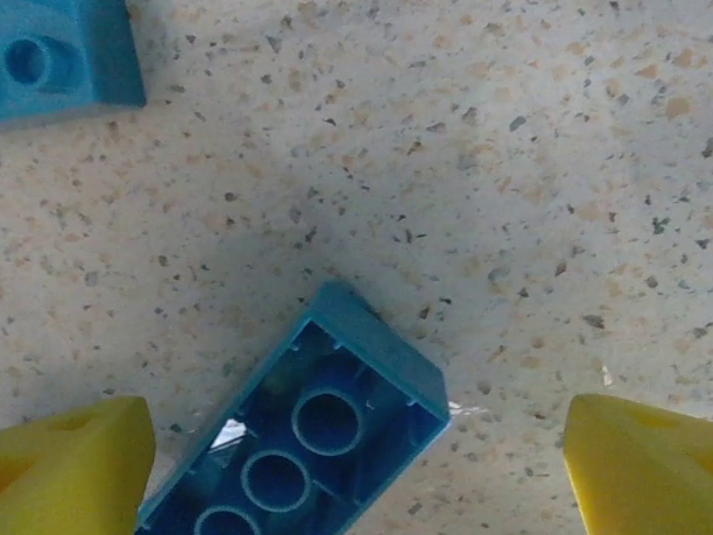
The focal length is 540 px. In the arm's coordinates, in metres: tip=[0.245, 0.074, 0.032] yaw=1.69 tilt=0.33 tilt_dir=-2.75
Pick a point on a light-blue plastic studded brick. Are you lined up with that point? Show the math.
Light-blue plastic studded brick: pixel (22, 34)
Going straight down, the gripper lands at: (358, 417)
Error right in the image ≈ -0.054 m
Error up in the image ≈ 0.068 m
Image right, in the arm's axes = (cos(yaw), sin(yaw)) = (cos(1.69), sin(1.69)) = (-0.119, 0.993)
Image up, in the arm's axes = (-sin(yaw), cos(yaw)) = (-0.993, -0.119)
Move = error right · image right + error up · image up = -0.054 · (-0.119, 0.993) + 0.068 · (-0.993, -0.119) = (-0.061, -0.062) m
New position = tip + move = (0.245, 0.074) + (-0.061, -0.062) = (0.184, 0.012) m
Distance to move = √((-0.061)² + (-0.062)²) = 0.087 m
Lined up (within 0.02 m)? 0.087 ≥ 0.02, so no
